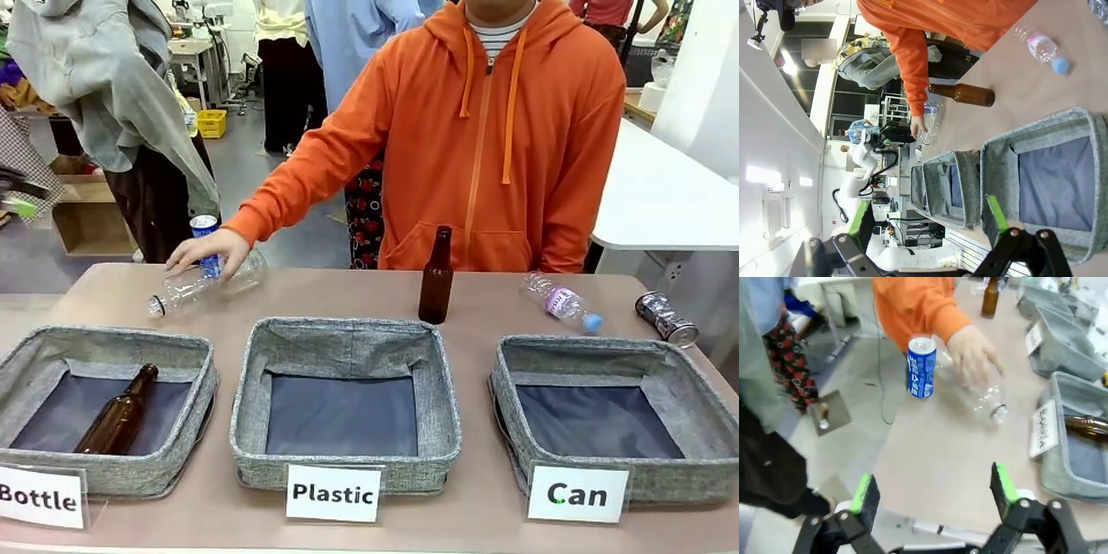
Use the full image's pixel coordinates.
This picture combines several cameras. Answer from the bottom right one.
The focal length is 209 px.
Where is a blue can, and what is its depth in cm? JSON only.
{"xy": [922, 367], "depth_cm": 38.5}
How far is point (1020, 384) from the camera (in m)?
0.49
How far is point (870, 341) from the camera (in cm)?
211.3
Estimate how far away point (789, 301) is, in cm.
140.8
